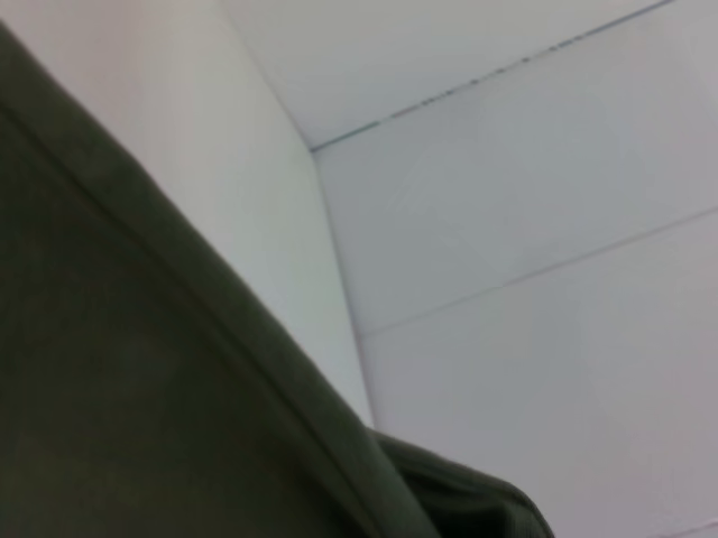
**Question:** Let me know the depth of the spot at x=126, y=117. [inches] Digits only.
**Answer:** 21.2

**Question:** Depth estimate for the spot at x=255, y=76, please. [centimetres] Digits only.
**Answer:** 105.3

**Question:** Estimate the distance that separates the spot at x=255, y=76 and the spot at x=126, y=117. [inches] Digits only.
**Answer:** 21.4

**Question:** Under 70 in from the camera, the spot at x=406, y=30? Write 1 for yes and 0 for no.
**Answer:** 1

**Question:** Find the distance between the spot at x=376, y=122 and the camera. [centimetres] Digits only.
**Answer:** 125.9

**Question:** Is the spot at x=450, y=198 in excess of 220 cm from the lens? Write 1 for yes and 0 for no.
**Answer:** 0

